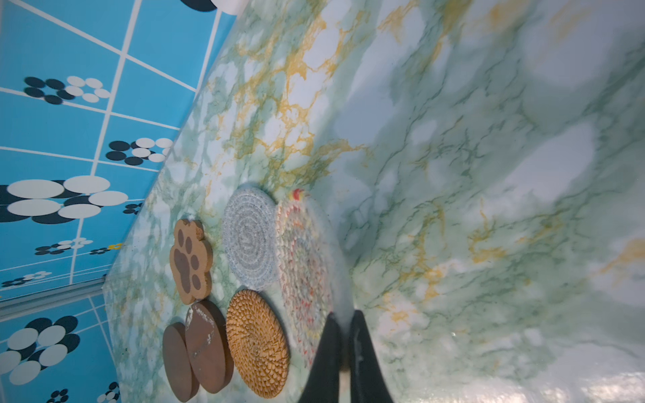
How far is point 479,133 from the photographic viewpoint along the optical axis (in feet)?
0.42

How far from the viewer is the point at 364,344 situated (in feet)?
0.24

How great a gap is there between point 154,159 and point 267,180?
335 mm

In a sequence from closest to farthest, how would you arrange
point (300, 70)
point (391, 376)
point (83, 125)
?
point (391, 376) → point (300, 70) → point (83, 125)

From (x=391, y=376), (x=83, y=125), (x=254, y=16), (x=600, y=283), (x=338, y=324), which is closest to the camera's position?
(x=338, y=324)

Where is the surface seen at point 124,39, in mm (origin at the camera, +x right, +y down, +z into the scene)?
(-251, -169, 260)

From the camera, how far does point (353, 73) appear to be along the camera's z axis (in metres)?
0.17

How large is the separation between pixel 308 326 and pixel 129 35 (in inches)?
14.03

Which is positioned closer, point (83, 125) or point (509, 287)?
point (509, 287)

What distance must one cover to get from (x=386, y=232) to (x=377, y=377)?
106 millimetres

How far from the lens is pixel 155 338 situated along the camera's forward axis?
0.43 metres

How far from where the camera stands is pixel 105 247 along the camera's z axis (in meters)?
0.59

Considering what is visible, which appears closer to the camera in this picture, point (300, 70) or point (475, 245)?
point (475, 245)

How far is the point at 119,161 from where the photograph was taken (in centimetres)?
39.1

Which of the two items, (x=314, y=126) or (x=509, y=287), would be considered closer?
(x=509, y=287)

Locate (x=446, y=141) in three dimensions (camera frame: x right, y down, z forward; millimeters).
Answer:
(65, -31, 139)

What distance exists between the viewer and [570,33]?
10.7cm

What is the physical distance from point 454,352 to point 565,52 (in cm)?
16.5

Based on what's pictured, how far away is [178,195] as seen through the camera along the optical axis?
35.4cm

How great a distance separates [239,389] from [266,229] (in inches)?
8.23

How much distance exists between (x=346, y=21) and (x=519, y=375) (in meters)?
0.24

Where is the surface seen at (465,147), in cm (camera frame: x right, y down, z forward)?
(7.3, -2.6, 13.3)

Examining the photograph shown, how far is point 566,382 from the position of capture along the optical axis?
112 millimetres
